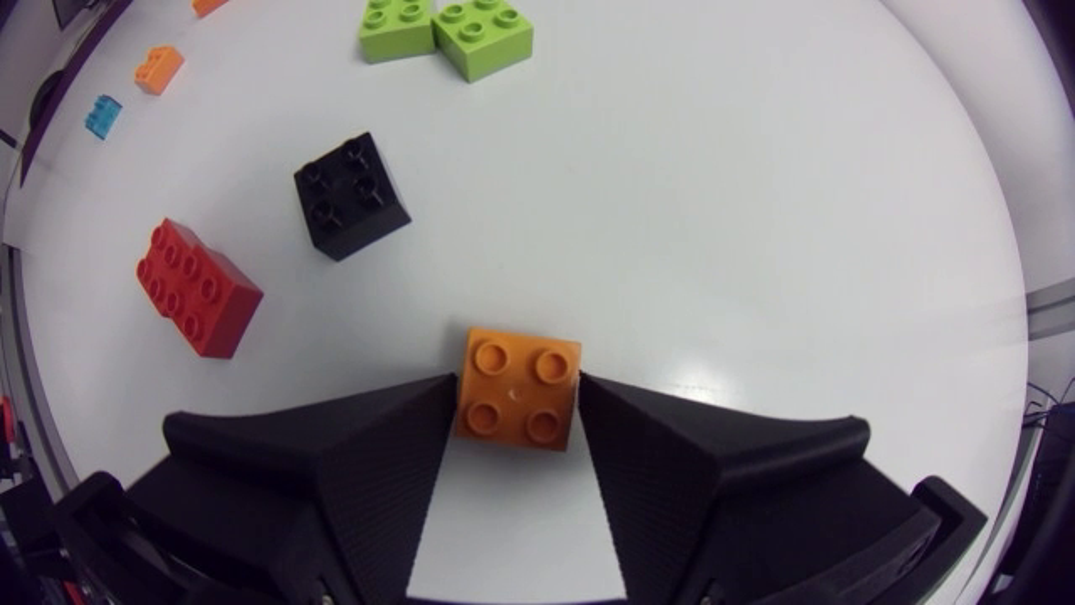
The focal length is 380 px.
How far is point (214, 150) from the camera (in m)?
0.136
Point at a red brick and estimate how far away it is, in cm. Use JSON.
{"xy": [199, 288], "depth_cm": 10.2}
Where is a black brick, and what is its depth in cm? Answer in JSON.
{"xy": [351, 195], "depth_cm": 11.0}
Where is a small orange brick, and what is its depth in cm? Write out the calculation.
Location: (523, 385)
Opposite edges: (461, 381), (576, 398)
Size in pixels = √((576 - 461)² + (398 - 381)²) = 116 px
Actual size ≈ 3.1 cm
Distance = focal length × actual size / size in pixels = 380 × 3.1 / 116 = 10.2 cm
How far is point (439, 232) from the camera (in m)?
0.129
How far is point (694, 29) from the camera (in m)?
0.157
